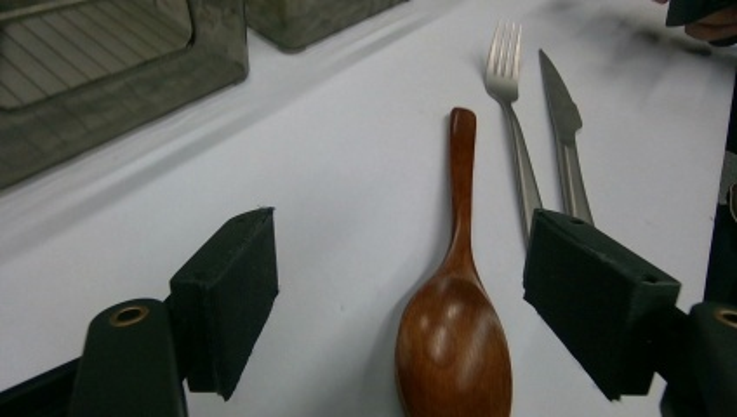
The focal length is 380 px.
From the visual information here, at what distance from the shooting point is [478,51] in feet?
0.946

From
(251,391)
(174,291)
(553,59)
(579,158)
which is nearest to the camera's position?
(174,291)

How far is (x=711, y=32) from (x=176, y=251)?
450 mm

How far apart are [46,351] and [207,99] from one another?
0.447 feet

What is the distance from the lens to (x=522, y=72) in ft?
0.919

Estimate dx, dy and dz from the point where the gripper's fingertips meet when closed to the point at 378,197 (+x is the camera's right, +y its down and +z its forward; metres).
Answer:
(-0.005, -0.013, 0.072)

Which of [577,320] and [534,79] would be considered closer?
[577,320]

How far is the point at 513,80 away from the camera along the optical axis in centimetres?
26.3

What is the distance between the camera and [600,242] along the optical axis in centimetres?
7.9

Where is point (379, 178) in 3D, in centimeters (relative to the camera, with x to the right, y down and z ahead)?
(0.6, -1.6, 19.3)

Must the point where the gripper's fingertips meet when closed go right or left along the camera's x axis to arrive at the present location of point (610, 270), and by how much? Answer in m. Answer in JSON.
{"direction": "right", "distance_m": 0.036}

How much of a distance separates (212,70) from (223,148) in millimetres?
45

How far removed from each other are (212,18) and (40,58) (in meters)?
0.104

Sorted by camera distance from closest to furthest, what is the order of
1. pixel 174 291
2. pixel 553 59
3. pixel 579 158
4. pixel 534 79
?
pixel 174 291 → pixel 579 158 → pixel 534 79 → pixel 553 59

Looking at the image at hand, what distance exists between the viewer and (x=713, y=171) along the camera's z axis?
24.5 cm

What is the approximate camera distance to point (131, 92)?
0.169 metres

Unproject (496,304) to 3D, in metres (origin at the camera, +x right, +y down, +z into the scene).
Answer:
(0.054, 0.041, 0.160)

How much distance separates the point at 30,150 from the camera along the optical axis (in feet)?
0.491

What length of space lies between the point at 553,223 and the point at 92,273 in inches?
6.17

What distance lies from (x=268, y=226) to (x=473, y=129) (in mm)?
164

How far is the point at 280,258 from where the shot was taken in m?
0.157

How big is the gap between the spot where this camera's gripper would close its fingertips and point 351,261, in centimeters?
5.3

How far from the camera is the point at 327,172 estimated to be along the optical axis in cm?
19.0

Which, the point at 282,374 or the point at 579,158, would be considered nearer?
the point at 282,374

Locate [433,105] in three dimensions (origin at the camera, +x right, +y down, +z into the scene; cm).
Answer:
(4.1, -6.5, 23.8)

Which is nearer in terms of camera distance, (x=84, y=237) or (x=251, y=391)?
(x=251, y=391)

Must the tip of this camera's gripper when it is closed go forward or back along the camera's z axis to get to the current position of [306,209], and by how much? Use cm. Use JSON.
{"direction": "forward", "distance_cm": 6.0}
